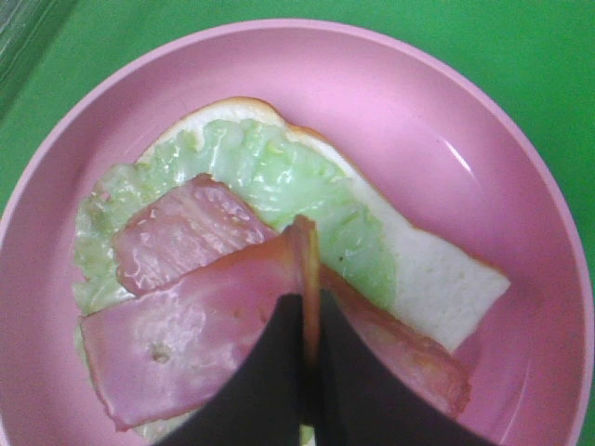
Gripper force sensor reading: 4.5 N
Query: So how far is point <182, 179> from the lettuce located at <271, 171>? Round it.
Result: ~3 cm
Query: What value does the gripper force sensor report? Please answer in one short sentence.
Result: The gripper force sensor reports 4.5 N.
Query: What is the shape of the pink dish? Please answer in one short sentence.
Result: The pink dish is round.
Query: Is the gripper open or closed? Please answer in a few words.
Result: It appears closed.
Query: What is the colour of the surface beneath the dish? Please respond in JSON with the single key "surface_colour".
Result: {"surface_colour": "green"}
